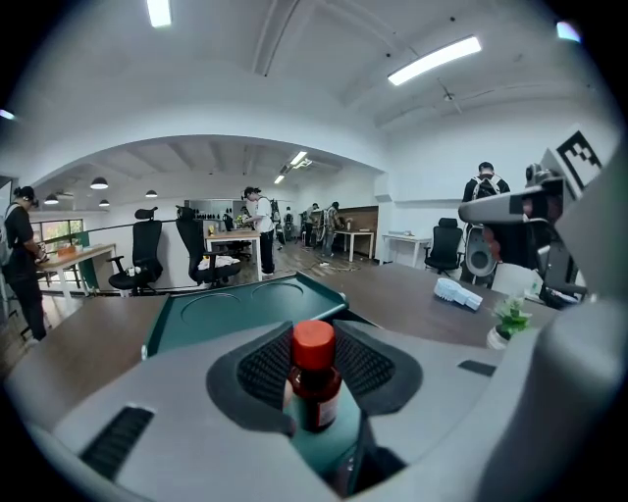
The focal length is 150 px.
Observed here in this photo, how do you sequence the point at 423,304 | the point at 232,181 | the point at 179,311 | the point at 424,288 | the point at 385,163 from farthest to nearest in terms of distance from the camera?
the point at 232,181 > the point at 385,163 > the point at 424,288 > the point at 423,304 > the point at 179,311

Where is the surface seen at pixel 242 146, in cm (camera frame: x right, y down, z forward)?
(-207.1, -308.2, 363.9)

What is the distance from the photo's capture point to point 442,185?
2.033 metres

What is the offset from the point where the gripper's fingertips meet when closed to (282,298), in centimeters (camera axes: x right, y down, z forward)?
(-5.7, 2.5, 12.1)

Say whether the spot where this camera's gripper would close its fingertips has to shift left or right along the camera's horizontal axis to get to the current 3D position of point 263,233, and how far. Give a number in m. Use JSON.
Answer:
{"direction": "left", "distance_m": 0.823}

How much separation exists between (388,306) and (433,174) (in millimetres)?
3146

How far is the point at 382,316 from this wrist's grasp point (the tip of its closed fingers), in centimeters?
21.4

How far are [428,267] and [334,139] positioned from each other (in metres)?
2.913

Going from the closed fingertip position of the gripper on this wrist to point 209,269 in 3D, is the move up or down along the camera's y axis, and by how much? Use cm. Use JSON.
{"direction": "down", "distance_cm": 14.0}

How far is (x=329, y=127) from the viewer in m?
2.108

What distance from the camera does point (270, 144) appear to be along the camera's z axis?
1939mm

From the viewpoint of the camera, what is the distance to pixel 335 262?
11.793 feet

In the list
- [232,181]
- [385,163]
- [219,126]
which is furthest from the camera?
[232,181]

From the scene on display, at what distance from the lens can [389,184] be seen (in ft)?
9.377

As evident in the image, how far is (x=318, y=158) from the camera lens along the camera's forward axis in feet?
13.101

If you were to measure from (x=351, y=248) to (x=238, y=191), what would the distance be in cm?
465.7

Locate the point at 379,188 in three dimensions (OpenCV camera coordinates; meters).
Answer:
(1.519, -1.404, 3.079)

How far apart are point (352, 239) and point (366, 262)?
2.209 ft

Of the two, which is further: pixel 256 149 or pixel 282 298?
pixel 256 149

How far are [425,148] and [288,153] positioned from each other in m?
3.838

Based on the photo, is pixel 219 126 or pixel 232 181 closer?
pixel 219 126

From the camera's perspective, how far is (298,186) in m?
5.911

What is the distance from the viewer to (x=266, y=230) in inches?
93.89

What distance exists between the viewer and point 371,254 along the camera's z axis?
3.903 m

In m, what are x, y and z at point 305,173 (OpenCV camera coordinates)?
(-0.290, -3.201, 5.734)

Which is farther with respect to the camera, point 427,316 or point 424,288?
point 424,288

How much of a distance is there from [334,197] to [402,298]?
503.5 cm
